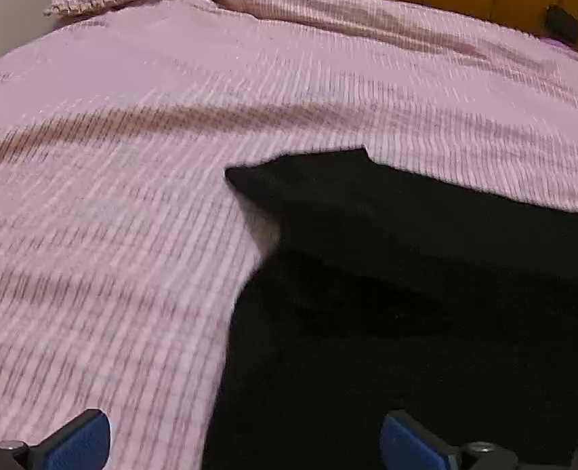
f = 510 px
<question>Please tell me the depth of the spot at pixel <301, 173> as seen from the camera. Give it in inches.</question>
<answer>About 16.1 inches from the camera.</answer>
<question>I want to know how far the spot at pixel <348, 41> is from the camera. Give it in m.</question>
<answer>Its depth is about 0.883 metres.</answer>
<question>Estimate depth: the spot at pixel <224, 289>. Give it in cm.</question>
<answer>The depth is 29.5 centimetres.</answer>
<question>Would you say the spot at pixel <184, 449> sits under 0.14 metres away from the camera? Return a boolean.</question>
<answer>False</answer>
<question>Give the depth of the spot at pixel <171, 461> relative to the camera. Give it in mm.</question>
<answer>The depth is 201 millimetres.</answer>
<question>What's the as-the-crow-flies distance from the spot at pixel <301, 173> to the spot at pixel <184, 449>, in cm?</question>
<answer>Somewhere around 25.3 centimetres.</answer>
